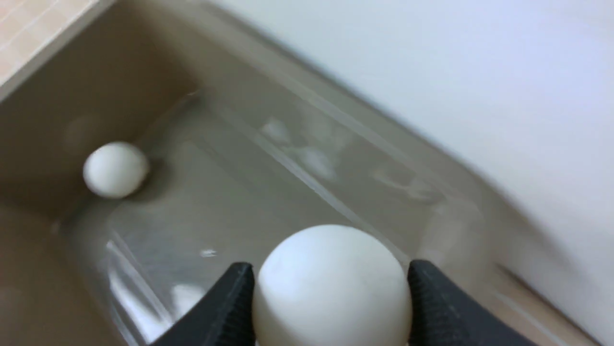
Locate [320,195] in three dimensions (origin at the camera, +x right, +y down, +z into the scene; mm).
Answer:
(3, 10, 289)

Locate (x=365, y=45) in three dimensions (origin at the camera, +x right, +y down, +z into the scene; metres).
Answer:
(0.021, -0.058, 0.189)

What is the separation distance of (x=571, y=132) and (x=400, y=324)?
7.9 cm

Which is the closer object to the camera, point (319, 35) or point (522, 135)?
point (522, 135)

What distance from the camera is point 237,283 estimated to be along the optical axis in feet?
0.330

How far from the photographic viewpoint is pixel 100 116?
324mm

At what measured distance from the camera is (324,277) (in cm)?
9.4

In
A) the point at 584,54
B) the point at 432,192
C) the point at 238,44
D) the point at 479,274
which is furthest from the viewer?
the point at 238,44

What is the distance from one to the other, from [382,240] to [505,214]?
0.273 feet

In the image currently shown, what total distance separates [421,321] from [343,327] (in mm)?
24

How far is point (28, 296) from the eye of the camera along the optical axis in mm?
248

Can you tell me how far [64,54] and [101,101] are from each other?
4.1 cm

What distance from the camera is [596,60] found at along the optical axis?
0.100 metres

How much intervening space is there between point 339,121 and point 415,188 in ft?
0.166

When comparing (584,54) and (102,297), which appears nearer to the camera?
(584,54)

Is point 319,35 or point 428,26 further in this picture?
point 319,35

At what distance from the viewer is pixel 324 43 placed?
0.699 feet

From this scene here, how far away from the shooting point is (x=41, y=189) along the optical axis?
12.68 inches

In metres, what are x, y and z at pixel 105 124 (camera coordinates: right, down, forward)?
(-0.159, -0.042, 0.329)

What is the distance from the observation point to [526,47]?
11.5cm

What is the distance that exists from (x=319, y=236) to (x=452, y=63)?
83mm

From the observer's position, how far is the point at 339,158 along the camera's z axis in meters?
0.262

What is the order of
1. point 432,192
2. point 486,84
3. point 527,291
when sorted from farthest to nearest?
point 527,291
point 432,192
point 486,84
